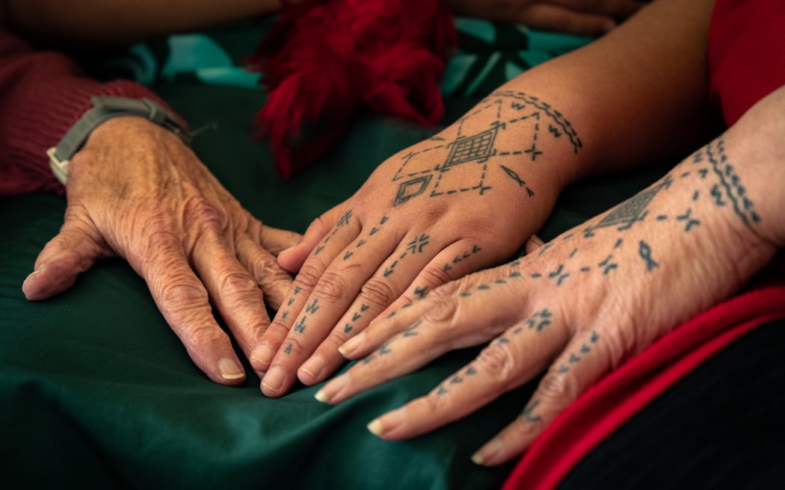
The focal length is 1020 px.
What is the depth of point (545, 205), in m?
0.421
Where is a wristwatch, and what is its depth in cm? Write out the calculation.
Pixel: (101, 116)
Edges: (46, 151), (161, 107)
Size in the image = √((161 − 46)² + (151 − 107)²) = 123 px
Real size ≈ 6.0 cm
Depth = focal length × real size / size in the image = 1020 × 6.0 / 123 = 49.8 cm
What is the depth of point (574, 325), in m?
0.348
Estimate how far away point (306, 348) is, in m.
0.384
